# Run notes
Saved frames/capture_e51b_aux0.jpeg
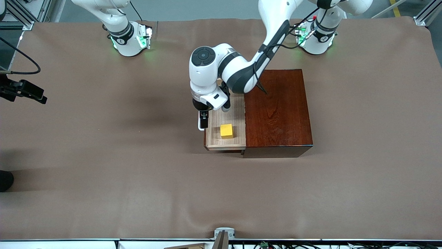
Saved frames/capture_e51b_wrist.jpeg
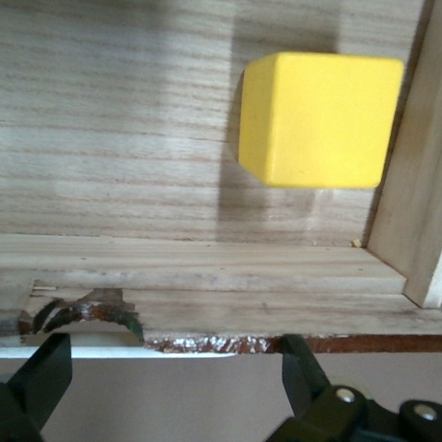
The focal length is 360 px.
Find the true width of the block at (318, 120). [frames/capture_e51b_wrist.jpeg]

2.5 inches.

